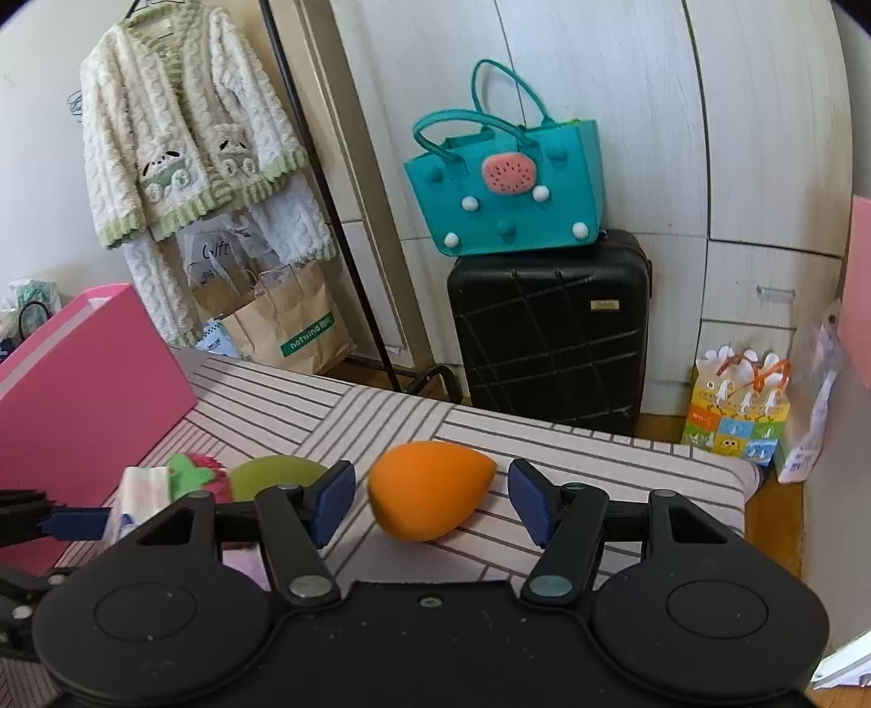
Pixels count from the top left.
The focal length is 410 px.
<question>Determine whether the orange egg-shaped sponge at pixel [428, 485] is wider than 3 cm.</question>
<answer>yes</answer>
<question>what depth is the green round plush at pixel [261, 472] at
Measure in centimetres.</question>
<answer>16.1 cm</answer>
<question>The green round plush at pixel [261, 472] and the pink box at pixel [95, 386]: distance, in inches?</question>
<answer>6.4 in</answer>
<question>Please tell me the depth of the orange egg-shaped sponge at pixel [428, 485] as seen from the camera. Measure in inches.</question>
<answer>5.5 in</answer>
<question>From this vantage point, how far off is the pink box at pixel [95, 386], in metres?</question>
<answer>0.206 m</answer>
